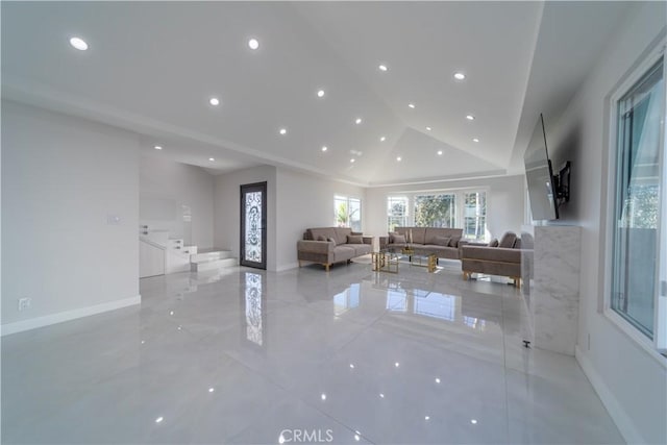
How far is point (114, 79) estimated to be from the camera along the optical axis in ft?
9.23

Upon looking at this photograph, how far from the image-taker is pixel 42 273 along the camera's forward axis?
2943 mm

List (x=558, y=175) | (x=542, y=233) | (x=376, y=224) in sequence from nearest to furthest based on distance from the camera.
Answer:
(x=542, y=233) → (x=558, y=175) → (x=376, y=224)

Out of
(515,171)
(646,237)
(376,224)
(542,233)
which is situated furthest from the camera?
(376,224)

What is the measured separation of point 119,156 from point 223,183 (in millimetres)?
3609

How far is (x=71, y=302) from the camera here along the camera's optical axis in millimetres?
3146

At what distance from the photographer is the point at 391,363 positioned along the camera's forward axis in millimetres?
2156

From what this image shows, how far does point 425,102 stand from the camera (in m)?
4.09

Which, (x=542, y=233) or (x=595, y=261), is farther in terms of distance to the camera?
(x=542, y=233)

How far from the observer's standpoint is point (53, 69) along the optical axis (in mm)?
2547

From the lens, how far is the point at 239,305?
360 cm

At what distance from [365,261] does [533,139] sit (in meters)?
5.09

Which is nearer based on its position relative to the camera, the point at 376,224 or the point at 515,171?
the point at 515,171

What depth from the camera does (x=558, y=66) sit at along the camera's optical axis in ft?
6.85

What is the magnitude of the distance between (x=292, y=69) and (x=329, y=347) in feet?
12.1

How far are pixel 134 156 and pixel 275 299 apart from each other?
9.84ft

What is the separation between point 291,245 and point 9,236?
4.43m

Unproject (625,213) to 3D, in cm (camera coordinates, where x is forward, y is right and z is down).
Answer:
(164, 193, -6)

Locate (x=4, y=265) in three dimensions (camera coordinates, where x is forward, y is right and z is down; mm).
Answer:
(2701, -3572, 464)

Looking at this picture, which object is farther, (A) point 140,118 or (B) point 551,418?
(A) point 140,118

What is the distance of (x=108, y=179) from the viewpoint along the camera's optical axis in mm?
3447

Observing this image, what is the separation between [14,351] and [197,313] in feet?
5.05

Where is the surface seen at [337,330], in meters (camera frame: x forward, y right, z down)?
(2.78, 0.04, 1.21)
